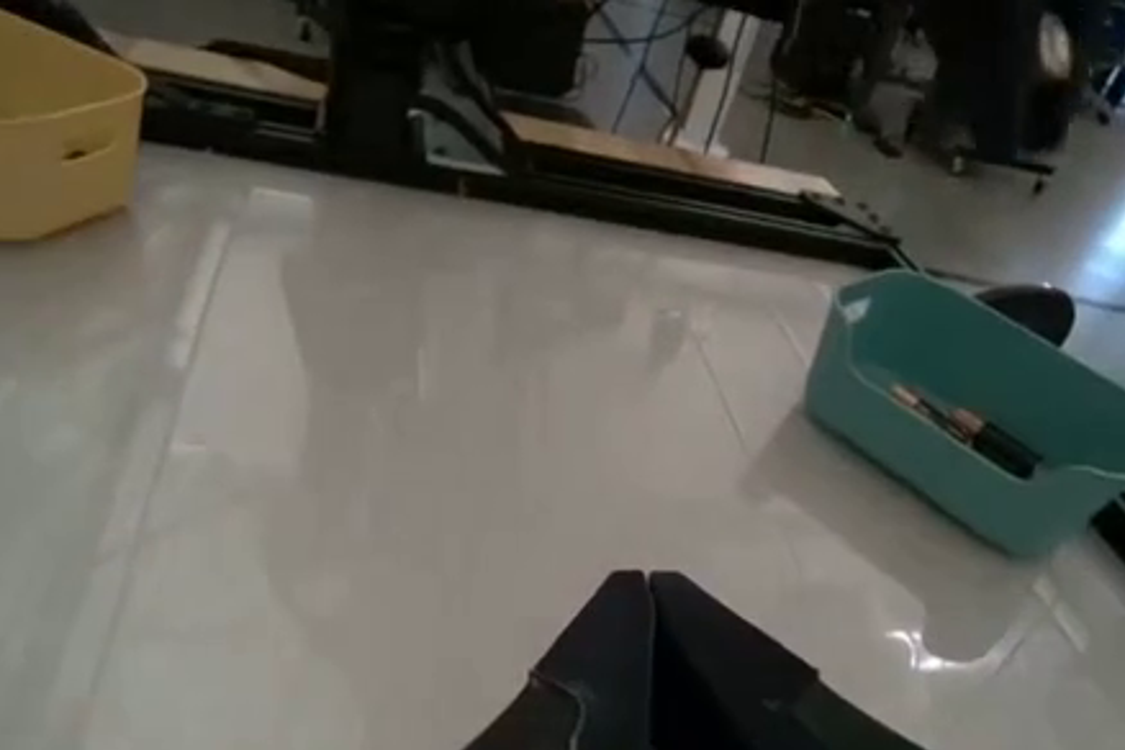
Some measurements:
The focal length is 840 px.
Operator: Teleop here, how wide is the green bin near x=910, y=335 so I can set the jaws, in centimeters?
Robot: 14.0
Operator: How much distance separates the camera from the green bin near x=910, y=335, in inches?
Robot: 18.1
